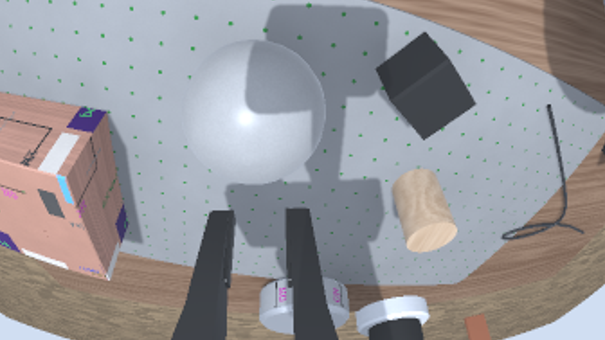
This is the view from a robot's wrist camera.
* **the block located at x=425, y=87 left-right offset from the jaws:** right by 64 mm
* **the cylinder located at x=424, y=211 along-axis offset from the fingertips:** 36 mm
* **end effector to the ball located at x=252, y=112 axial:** 20 mm
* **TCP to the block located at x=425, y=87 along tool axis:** 40 mm
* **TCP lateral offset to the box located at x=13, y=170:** left by 123 mm
